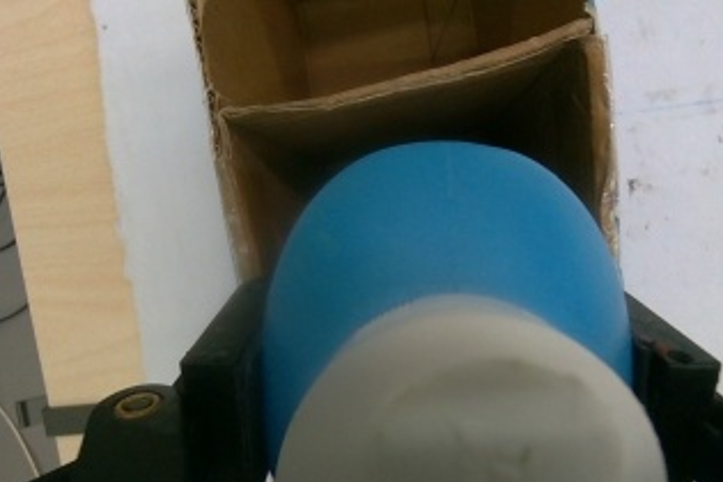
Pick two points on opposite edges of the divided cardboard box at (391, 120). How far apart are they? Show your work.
True span ≈ 9.8 cm
Endpoints: (213, 140), (606, 96)
Apparent span = √((606 - 213)² + (140 - 96)²) = 395 px
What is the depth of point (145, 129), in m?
0.300
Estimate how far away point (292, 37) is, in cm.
25.3
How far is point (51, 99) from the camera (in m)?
0.319
